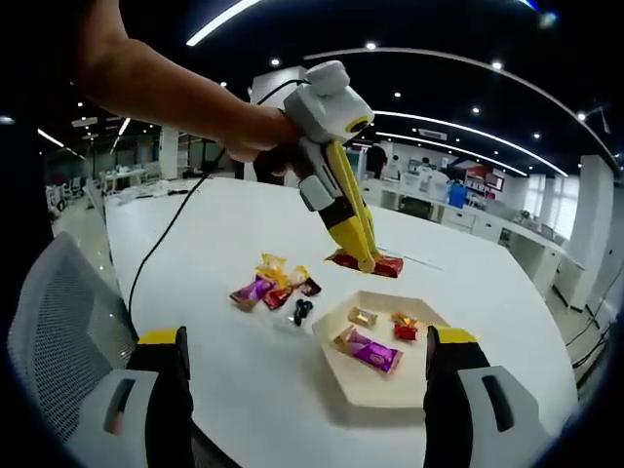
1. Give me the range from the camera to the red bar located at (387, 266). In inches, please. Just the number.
8.0
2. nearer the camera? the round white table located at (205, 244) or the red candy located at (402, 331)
red candy
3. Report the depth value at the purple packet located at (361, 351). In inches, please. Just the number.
8.6
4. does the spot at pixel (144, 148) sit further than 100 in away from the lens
yes
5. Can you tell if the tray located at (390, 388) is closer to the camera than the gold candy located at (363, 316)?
yes
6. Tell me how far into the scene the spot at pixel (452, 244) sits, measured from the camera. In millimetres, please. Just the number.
681
